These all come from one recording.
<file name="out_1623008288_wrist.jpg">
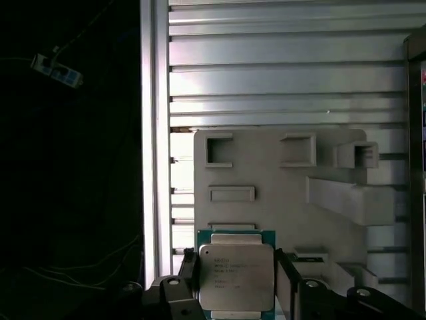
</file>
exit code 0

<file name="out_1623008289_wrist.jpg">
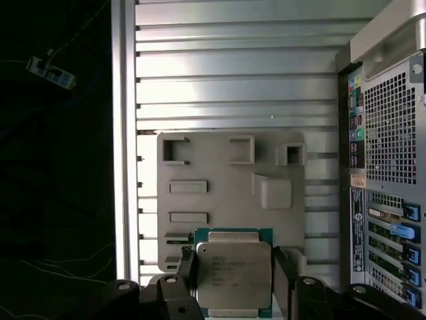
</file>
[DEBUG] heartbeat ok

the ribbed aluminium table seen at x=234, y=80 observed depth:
0.394 m.
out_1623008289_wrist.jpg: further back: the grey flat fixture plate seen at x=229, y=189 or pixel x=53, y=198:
Pixel x=53, y=198.
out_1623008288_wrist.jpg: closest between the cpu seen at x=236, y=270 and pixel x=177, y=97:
The cpu seen at x=236, y=270.
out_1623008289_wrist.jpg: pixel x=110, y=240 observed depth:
1.241 m.
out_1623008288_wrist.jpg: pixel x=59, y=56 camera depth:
1.157 m.
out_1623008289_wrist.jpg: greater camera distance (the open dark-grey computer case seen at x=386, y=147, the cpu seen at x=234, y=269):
The open dark-grey computer case.
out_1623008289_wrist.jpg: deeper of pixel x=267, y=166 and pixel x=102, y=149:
Pixel x=102, y=149.
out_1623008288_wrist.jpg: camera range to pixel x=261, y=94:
0.340 m.
